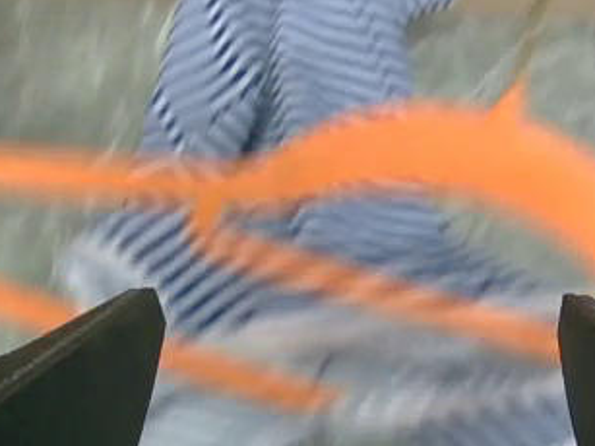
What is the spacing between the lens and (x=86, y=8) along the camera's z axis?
468mm

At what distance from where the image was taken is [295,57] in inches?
17.13

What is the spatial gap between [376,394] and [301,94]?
0.22m

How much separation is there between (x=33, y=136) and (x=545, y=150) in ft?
1.09

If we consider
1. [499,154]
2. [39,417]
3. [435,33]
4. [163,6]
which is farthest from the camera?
[435,33]

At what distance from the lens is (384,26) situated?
460 millimetres

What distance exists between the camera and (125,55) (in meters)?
0.47

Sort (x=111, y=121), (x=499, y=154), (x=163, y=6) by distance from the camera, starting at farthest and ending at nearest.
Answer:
(x=163, y=6)
(x=111, y=121)
(x=499, y=154)

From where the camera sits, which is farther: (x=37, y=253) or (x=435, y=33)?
(x=435, y=33)

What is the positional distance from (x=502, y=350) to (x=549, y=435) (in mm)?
34

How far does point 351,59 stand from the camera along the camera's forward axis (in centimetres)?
44.4

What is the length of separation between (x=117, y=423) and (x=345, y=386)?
143 mm

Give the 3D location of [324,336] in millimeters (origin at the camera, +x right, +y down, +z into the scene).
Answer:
(10, 40, 268)

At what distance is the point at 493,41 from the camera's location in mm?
568

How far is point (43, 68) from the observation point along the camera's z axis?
1.475 ft

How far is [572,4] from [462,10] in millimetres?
97

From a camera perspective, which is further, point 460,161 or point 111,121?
point 111,121

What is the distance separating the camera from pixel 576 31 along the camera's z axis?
1.974ft

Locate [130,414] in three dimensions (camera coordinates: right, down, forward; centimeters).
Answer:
(-2.9, 3.3, 13.6)

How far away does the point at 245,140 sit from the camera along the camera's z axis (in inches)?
16.91

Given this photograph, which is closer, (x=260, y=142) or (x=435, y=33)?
(x=260, y=142)

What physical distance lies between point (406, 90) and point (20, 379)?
0.39 m

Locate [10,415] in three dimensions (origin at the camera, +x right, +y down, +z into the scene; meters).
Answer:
(-0.034, 0.023, 0.095)
